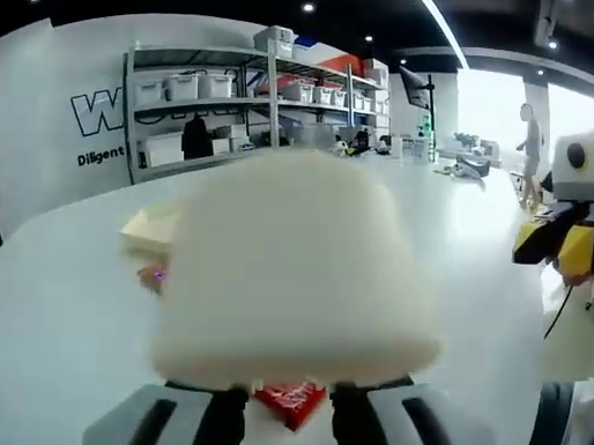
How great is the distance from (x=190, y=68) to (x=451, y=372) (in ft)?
9.852

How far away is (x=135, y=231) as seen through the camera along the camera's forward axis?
0.315 m

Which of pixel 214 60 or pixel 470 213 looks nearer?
pixel 470 213

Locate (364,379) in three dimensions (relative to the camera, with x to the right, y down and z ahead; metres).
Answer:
(0.022, 0.050, 0.064)

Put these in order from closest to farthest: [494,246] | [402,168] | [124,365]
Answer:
[124,365] < [494,246] < [402,168]

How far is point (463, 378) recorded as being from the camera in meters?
0.115

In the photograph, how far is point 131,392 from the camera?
0.107 metres

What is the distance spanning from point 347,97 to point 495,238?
349.1 cm

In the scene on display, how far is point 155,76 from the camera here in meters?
1.888

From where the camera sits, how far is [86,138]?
5.237 ft

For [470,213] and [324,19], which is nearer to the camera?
[470,213]

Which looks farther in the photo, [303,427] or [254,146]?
[254,146]

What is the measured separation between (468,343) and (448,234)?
0.763 ft

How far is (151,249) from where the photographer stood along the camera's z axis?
0.275 meters

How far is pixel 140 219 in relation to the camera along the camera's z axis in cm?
35.2

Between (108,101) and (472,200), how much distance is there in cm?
283.0

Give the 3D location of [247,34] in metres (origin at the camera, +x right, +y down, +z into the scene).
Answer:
(-0.617, -2.497, 2.475)

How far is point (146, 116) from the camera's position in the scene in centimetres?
200.3

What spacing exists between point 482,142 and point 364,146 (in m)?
2.547

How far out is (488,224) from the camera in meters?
0.365

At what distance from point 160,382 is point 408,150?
1746 mm

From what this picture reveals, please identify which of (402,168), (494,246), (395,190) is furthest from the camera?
(402,168)

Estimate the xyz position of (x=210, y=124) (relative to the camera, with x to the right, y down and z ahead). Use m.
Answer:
(-0.990, -1.146, 2.551)
